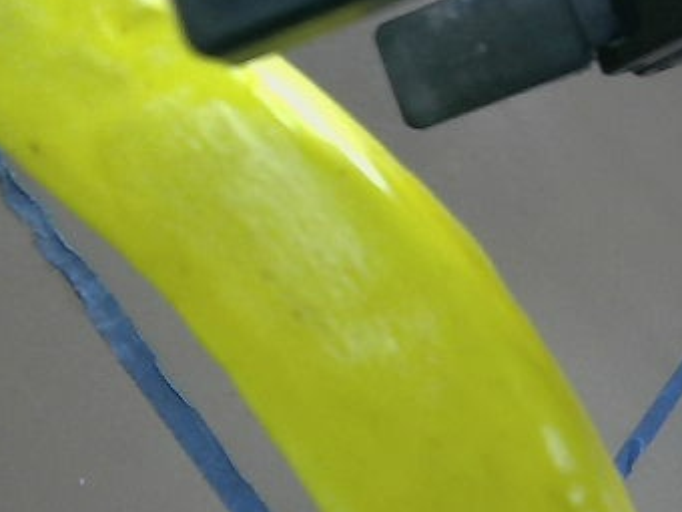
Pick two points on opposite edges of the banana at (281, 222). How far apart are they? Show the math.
Real span ≈ 3.6 cm
Edges: (177, 308), (379, 143)
Span in the image = √((379 − 177)² + (308 − 143)²) = 261 px
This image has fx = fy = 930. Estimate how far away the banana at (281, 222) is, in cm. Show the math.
Depth = focal length × real span ÷ span in the image = 930 × 3.6 ÷ 261 = 12.8 cm
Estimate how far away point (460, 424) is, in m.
0.125
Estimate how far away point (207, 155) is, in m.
0.126
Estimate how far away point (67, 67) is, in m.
0.128
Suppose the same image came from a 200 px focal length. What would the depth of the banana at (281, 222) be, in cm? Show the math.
Depth = focal length × real span ÷ span in the image = 200 × 3.6 ÷ 261 = 2.8 cm
